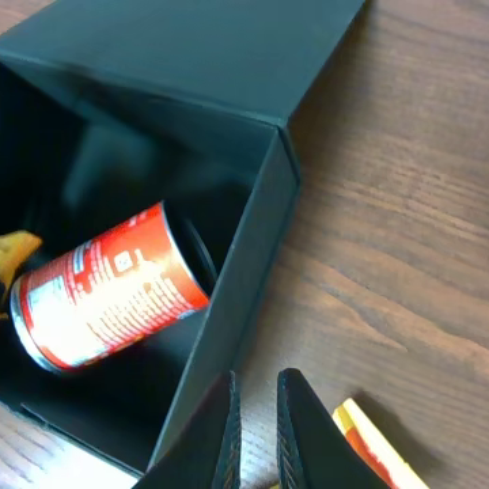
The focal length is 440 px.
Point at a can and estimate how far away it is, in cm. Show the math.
Pixel: (131, 283)
Endpoints: (20, 340), (203, 244)
Apparent size = √((203 − 20)² + (340 − 244)²) = 207 px
Actual size ≈ 11.3 cm
Depth = focal length × actual size ÷ apparent size = 440 × 11.3 ÷ 207 = 24.0 cm
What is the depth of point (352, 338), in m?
0.269
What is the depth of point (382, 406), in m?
0.258
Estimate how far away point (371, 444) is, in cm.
23.5
